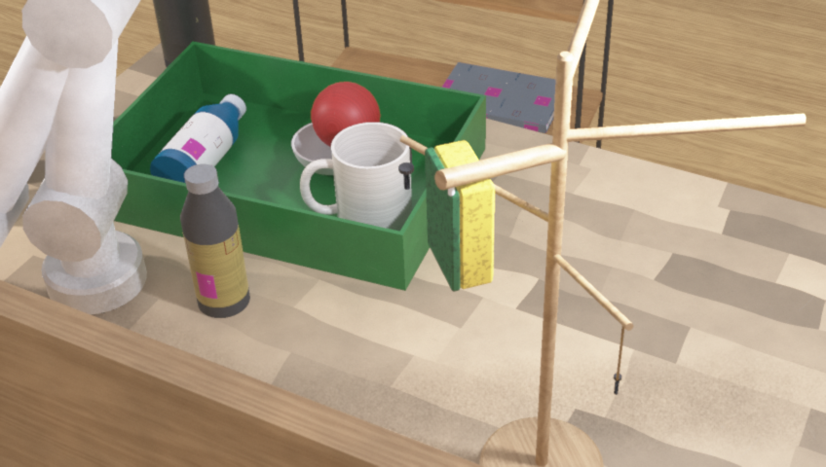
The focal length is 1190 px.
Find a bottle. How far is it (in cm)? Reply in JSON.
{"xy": [201, 139], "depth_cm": 134.3}
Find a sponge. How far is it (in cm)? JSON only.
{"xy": [460, 220], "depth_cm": 78.8}
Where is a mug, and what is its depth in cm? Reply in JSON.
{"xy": [365, 185], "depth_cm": 121.7}
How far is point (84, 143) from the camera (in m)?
1.091
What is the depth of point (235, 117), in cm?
139.8
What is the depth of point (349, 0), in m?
3.514
